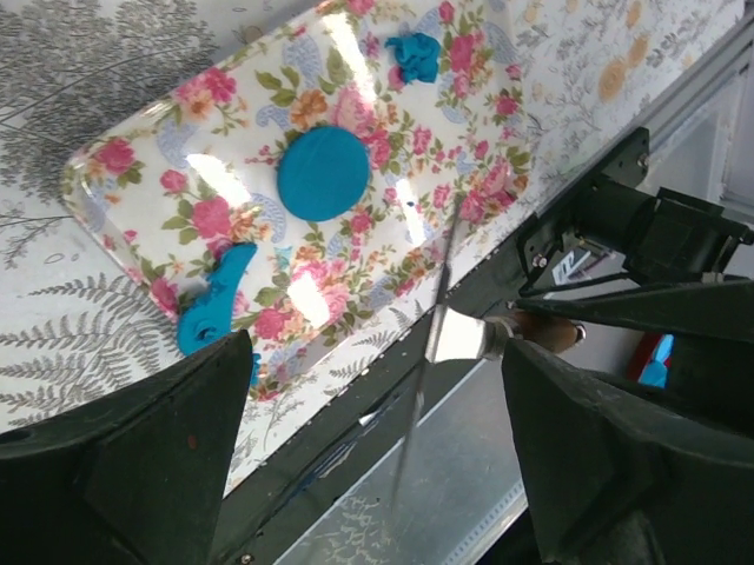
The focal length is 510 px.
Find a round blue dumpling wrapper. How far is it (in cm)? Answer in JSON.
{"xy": [324, 170], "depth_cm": 32.1}
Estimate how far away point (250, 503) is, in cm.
43.2
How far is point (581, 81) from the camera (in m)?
0.446
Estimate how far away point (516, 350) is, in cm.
13.6
